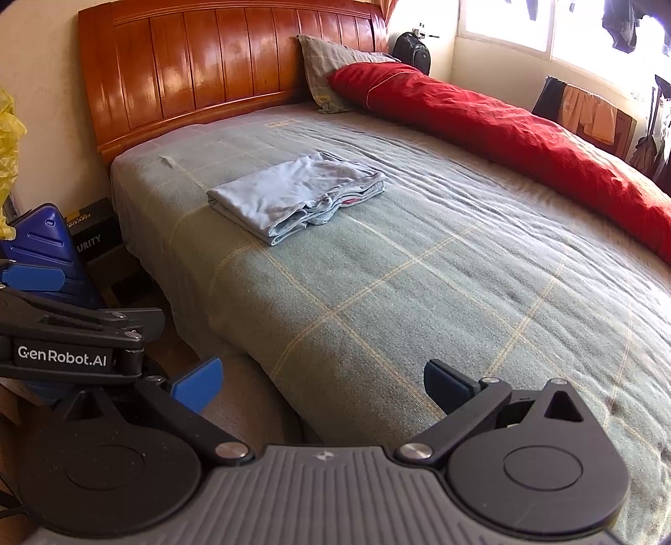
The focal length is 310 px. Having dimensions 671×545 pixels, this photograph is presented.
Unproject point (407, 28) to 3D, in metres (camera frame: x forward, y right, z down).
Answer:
(1.482, 0.552, -1.725)

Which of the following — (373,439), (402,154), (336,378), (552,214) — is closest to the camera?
(373,439)

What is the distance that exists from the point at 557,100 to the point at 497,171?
129.2cm

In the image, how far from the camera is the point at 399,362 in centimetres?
28.2

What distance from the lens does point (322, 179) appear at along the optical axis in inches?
20.72

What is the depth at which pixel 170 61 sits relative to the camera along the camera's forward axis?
2.440ft

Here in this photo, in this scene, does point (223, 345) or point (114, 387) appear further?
point (223, 345)

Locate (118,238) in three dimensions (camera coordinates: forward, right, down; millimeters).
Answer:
(882, -704, -167)

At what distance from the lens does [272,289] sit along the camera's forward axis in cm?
35.3

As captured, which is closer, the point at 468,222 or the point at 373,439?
the point at 373,439

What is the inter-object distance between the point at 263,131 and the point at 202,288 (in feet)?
1.999

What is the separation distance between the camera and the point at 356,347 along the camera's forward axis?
0.970 ft

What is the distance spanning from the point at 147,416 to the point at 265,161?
24.69 inches

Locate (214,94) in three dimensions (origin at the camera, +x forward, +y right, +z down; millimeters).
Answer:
(930, -404, -708)

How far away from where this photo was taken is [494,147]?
0.727 meters

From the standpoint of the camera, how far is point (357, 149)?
710 millimetres

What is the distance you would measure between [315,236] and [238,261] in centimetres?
10.8

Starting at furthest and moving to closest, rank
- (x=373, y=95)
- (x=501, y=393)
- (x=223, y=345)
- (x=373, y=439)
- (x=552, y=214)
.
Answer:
1. (x=373, y=95)
2. (x=552, y=214)
3. (x=223, y=345)
4. (x=373, y=439)
5. (x=501, y=393)

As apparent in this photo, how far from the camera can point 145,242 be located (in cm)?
61.1

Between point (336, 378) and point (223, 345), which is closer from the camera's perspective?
point (336, 378)

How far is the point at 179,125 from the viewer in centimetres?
89.8

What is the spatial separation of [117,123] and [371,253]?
3.073ft

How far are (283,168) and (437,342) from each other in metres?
0.417
